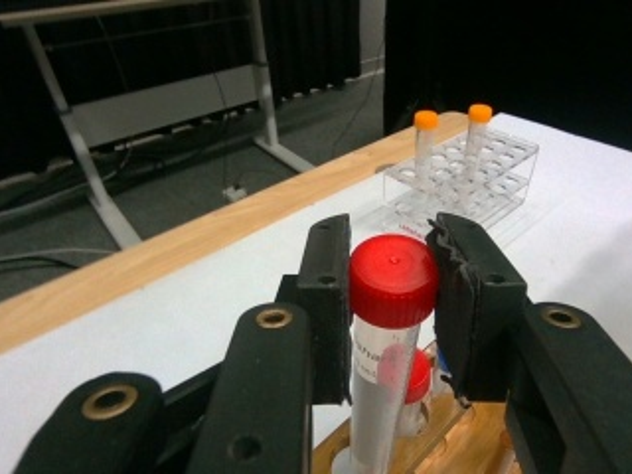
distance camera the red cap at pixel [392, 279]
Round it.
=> Close to 3 inches.
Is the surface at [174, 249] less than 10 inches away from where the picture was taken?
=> No.
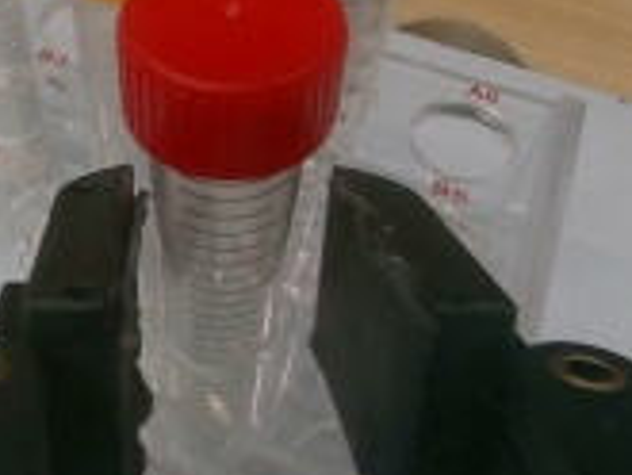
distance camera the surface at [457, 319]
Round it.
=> Close to 3 inches.
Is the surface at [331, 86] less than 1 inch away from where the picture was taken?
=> No.
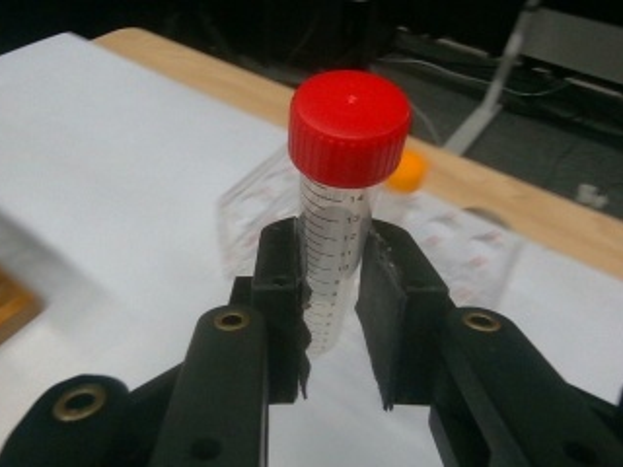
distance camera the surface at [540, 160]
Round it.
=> Close to 59 inches.
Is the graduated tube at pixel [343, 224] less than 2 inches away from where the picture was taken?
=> No.
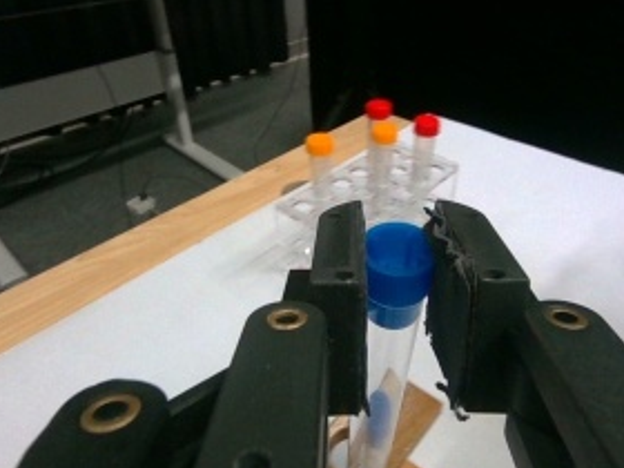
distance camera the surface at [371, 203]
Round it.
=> Close to 16 inches.
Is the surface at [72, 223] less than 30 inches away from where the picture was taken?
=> No.
